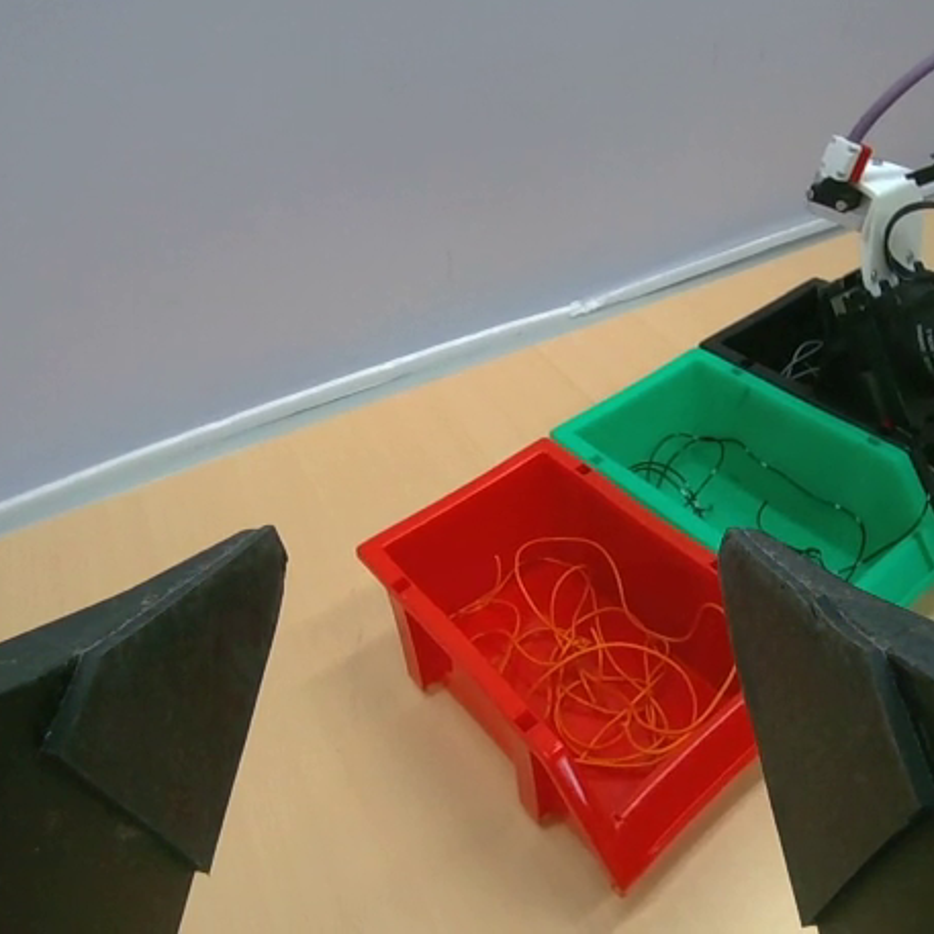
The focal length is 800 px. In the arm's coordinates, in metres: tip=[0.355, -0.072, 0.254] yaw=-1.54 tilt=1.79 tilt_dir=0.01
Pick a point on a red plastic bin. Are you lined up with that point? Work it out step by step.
Red plastic bin: pixel (432, 561)
Going straight down, the gripper lands: below the picture
Error right in the picture: about -0.060 m
Error up in the picture: about 0.179 m
Picture right, in the arm's axes = (cos(yaw), sin(yaw)) = (cos(-1.54), sin(-1.54)) = (0.031, -1.000)
Picture up, in the arm's axes = (-sin(yaw), cos(yaw)) = (1.000, 0.031)
Move = error right * picture right + error up * picture up = -0.060 * (0.031, -1.000) + 0.179 * (1.000, 0.031) = (0.177, 0.066) m
Target = tip + move = (0.355, -0.072) + (0.177, 0.066) = (0.532, -0.006) m
Length of the move = sqrt(0.177^2 + 0.066^2) = 0.189 m
Lined up (within 0.02 m)? 0.189 >= 0.02, so no
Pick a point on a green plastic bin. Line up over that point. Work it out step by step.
Green plastic bin: pixel (791, 473)
Going straight down, the gripper lands: below the picture
Error right in the picture: about 0.140 m
Error up in the picture: about 0.244 m
Picture right, in the arm's axes = (cos(yaw), sin(yaw)) = (cos(-1.54), sin(-1.54)) = (0.031, -1.000)
Picture up, in the arm's axes = (-sin(yaw), cos(yaw)) = (1.000, 0.031)
Move = error right * picture right + error up * picture up = 0.140 * (0.031, -1.000) + 0.244 * (1.000, 0.031) = (0.248, -0.132) m
Target = tip + move = (0.355, -0.072) + (0.248, -0.132) = (0.603, -0.204) m
Length of the move = sqrt(0.248^2 + (-0.132)^2) = 0.281 m
Lined up already (within 0.02 m)? 0.281 >= 0.02, so no
